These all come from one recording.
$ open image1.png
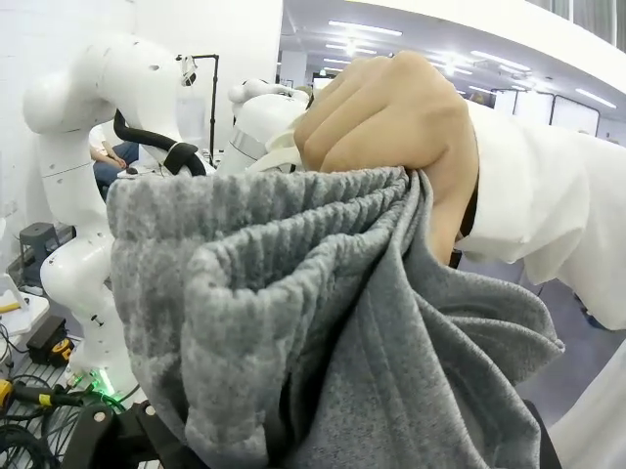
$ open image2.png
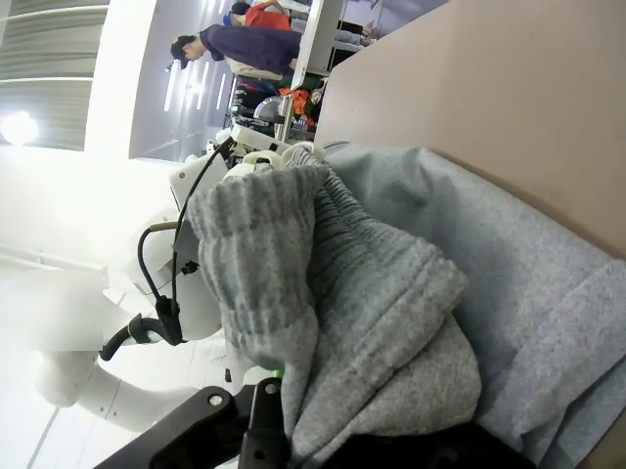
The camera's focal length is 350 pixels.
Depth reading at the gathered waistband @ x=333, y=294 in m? 0.10
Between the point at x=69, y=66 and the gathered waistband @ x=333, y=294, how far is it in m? 4.88
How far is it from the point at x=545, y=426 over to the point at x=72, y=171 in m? 4.71
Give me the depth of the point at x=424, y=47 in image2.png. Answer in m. 0.22
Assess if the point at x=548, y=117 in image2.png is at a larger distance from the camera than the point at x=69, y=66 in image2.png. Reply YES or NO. NO.
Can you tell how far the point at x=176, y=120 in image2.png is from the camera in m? 5.37
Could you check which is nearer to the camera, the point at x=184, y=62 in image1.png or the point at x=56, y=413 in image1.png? point at x=56, y=413 in image1.png
